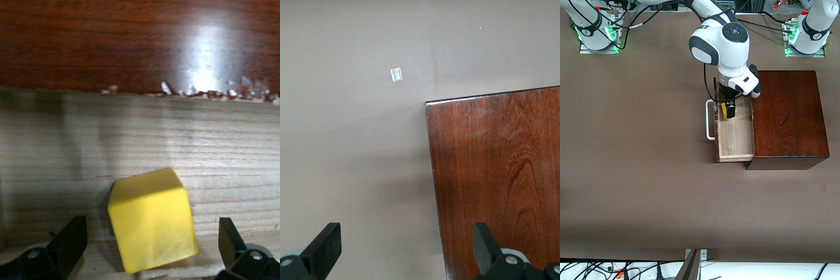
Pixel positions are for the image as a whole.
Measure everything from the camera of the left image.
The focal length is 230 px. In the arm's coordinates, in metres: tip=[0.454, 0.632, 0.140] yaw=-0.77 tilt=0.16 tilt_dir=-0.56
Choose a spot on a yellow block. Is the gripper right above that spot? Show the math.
Yellow block: pixel (151, 225)
Going straight down, the gripper lands at: (155, 222)
Offset right in the image ≈ -0.004 m
Offset up in the image ≈ 0.009 m
Image right, in the arm's axes = (cos(yaw), sin(yaw)) = (cos(-0.77), sin(-0.77)) = (0.718, -0.696)
Image up, in the arm's axes = (-sin(yaw), cos(yaw)) = (0.696, 0.718)
Move = offset right * image right + offset up * image up = -0.004 * (0.718, -0.696) + 0.009 * (0.696, 0.718) = (0.003, 0.009) m
Target = tip + move = (0.454, 0.632) + (0.003, 0.009) = (0.457, 0.641) m
Distance to move = sqrt(0.003^2 + 0.009^2) = 0.009 m
Lined up (within 0.02 m)? 0.009 < 0.02, so yes
